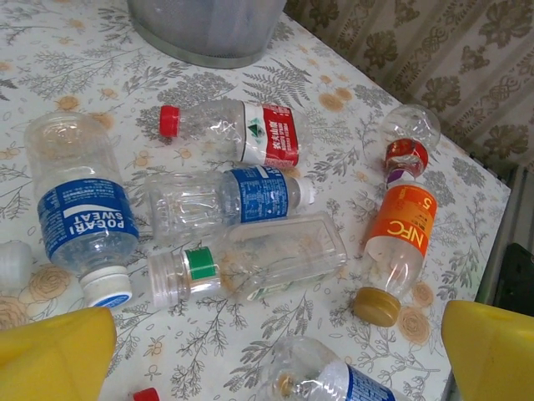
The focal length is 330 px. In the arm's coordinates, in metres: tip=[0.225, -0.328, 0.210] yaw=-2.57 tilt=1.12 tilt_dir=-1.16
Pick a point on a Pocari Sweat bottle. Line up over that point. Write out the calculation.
Pocari Sweat bottle: pixel (79, 219)
Going straight down, the gripper lands at: (195, 396)
Gap right in the picture ≈ -0.099 m
Gap up in the picture ≈ 0.096 m
Picture right, in the arm's axes = (cos(yaw), sin(yaw)) = (cos(-2.57), sin(-2.57)) = (-0.841, -0.541)
Picture up, in the arm's axes = (-sin(yaw), cos(yaw)) = (0.541, -0.841)
Move = gap right * picture right + gap up * picture up = -0.099 * (-0.841, -0.541) + 0.096 * (0.541, -0.841) = (0.135, -0.027) m
Goal = tip + move = (0.225, -0.328) + (0.135, -0.027) = (0.360, -0.355) m
Distance to move = sqrt(0.135^2 + (-0.027)^2) = 0.138 m
Already lined up (within 0.02 m)? 0.138 >= 0.02, so no
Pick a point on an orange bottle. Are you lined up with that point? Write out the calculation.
Orange bottle: pixel (399, 242)
Going straight down, the gripper lands at: (195, 396)
Gap right in the picture ≈ 0.174 m
Gap up in the picture ≈ 0.128 m
Picture right, in the arm's axes = (cos(yaw), sin(yaw)) = (cos(-2.57), sin(-2.57)) = (-0.841, -0.541)
Picture up, in the arm's axes = (-sin(yaw), cos(yaw)) = (0.541, -0.841)
Move = gap right * picture right + gap up * picture up = 0.174 * (-0.841, -0.541) + 0.128 * (0.541, -0.841) = (-0.077, -0.202) m
Goal = tip + move = (0.225, -0.328) + (-0.077, -0.202) = (0.148, -0.530) m
Distance to move = sqrt((-0.077)^2 + (-0.202)^2) = 0.216 m
Lined up (within 0.02 m)? 0.216 >= 0.02, so no
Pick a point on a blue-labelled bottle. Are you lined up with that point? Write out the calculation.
Blue-labelled bottle: pixel (229, 196)
Going straight down, the gripper lands at: (195, 396)
Gap right in the picture ≈ 0.004 m
Gap up in the picture ≈ 0.141 m
Picture right, in the arm's axes = (cos(yaw), sin(yaw)) = (cos(-2.57), sin(-2.57)) = (-0.841, -0.541)
Picture up, in the arm's axes = (-sin(yaw), cos(yaw)) = (0.541, -0.841)
Move = gap right * picture right + gap up * picture up = 0.004 * (-0.841, -0.541) + 0.141 * (0.541, -0.841) = (0.073, -0.121) m
Goal = tip + move = (0.225, -0.328) + (0.073, -0.121) = (0.298, -0.449) m
Distance to move = sqrt(0.073^2 + (-0.121)^2) = 0.141 m
Lined up (within 0.02 m)? 0.141 >= 0.02, so no
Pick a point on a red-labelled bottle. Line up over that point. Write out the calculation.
Red-labelled bottle: pixel (250, 134)
Going straight down, the gripper lands at: (195, 396)
Gap right in the picture ≈ 0.022 m
Gap up in the picture ≈ 0.240 m
Picture right, in the arm's axes = (cos(yaw), sin(yaw)) = (cos(-2.57), sin(-2.57)) = (-0.841, -0.541)
Picture up, in the arm's axes = (-sin(yaw), cos(yaw)) = (0.541, -0.841)
Move = gap right * picture right + gap up * picture up = 0.022 * (-0.841, -0.541) + 0.240 * (0.541, -0.841) = (0.111, -0.214) m
Goal = tip + move = (0.225, -0.328) + (0.111, -0.214) = (0.336, -0.542) m
Distance to move = sqrt(0.111^2 + (-0.214)^2) = 0.241 m
Already lined up (within 0.02 m)? 0.241 >= 0.02, so no
